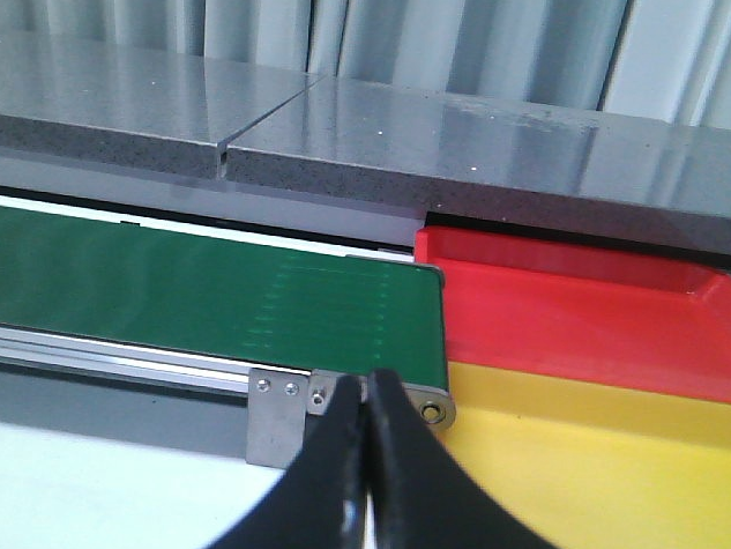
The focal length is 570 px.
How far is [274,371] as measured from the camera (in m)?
0.310

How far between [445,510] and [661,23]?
1.203 meters

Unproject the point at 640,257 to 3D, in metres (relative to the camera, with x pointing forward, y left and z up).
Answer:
(0.596, -0.285, 0.018)

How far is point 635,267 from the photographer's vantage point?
1.966 feet

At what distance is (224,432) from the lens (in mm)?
357

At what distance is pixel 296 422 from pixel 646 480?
221mm

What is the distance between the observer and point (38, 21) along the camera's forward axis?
114.7 centimetres

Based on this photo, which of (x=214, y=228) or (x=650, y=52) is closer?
(x=214, y=228)

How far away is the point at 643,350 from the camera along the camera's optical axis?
1.642 ft

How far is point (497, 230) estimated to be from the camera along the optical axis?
61.0 centimetres

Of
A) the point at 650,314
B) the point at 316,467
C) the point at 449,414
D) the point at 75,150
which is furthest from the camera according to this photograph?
the point at 75,150

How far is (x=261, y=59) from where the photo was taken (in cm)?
119.0

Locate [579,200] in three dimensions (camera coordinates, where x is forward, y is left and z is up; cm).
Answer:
(56.9, -21.3, 7.4)

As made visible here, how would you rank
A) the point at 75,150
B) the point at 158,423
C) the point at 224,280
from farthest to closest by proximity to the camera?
the point at 75,150, the point at 224,280, the point at 158,423

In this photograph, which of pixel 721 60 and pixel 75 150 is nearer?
pixel 75 150

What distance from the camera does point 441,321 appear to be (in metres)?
0.376

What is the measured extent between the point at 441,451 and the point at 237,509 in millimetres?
260

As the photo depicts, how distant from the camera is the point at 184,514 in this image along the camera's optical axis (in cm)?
30.2

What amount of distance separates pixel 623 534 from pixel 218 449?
235 millimetres

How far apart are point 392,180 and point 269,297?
251 millimetres

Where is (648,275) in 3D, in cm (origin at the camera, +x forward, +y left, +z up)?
(60.1, -29.5, -0.1)

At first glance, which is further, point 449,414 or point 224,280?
point 224,280

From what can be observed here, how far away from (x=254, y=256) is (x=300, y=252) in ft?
0.118
